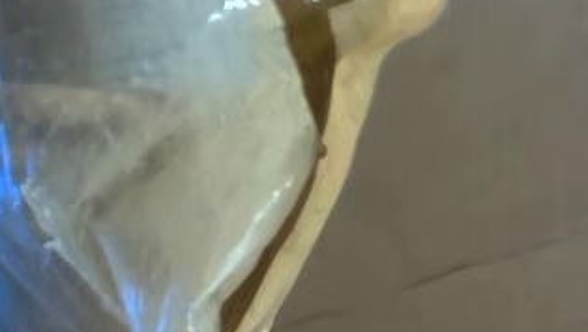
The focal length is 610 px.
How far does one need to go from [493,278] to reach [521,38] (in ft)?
0.341

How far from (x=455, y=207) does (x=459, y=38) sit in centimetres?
6.8

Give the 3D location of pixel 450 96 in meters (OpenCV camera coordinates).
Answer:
(0.054, -0.024, 0.228)

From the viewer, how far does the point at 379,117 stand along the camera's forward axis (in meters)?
0.226

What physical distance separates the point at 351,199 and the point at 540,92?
0.076 metres

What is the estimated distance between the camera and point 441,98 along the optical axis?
22.8 cm

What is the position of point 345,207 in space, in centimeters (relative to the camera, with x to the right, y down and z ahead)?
(1.9, 1.6, 24.2)

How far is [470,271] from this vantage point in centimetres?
26.7

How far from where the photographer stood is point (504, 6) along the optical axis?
0.216 metres

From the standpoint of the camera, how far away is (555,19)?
0.727 feet

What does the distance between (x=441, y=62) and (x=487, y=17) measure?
0.065 ft

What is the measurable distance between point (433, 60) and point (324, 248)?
8.3cm

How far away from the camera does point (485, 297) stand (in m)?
0.276

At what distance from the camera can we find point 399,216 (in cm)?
24.8

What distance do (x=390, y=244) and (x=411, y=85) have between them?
6.8 centimetres

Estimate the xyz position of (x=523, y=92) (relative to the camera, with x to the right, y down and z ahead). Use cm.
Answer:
(8.0, -2.5, 23.2)

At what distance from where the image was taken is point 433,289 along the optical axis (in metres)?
0.269

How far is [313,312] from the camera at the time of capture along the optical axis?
0.868 ft
